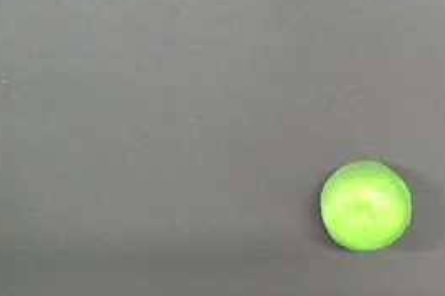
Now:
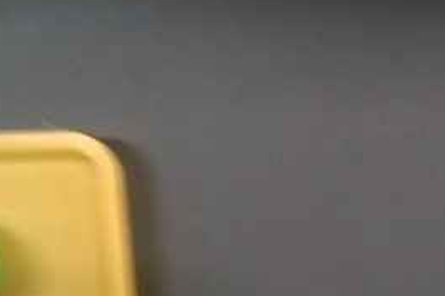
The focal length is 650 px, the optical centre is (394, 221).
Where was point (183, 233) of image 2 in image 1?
out of view
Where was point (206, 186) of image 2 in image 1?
out of view
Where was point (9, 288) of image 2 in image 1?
out of view
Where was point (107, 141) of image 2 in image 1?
out of view
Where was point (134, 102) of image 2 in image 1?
out of view
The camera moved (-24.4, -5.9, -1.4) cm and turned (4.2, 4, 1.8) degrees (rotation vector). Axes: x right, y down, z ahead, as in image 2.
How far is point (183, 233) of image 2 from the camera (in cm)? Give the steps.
Match in image 1: out of view, so can't triangulate
Estimated depth ≈ 54.1 cm
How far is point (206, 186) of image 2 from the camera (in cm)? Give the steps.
Match in image 1: out of view, so can't triangulate
Estimated depth ≈ 53.6 cm
